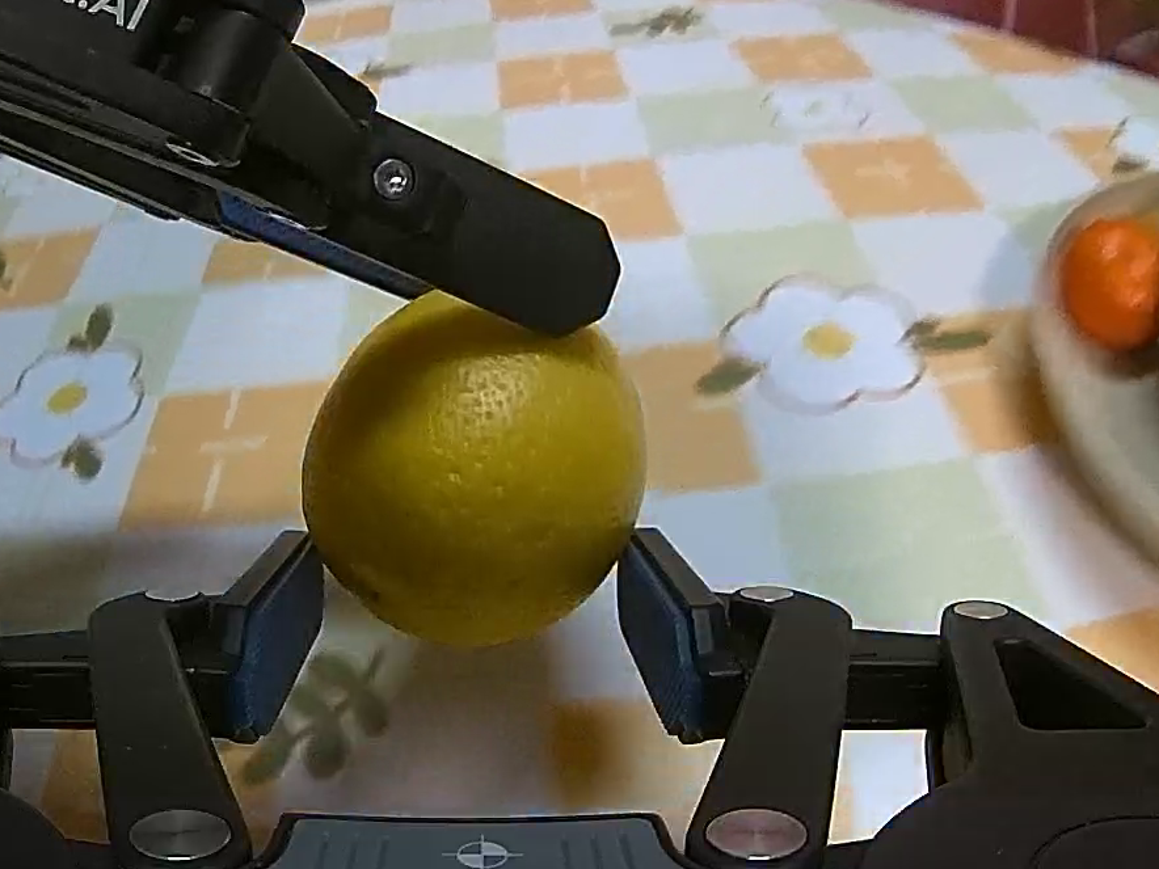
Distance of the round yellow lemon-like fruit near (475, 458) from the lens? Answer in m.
0.124 m.
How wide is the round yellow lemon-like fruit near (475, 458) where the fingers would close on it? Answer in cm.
4.7 cm.
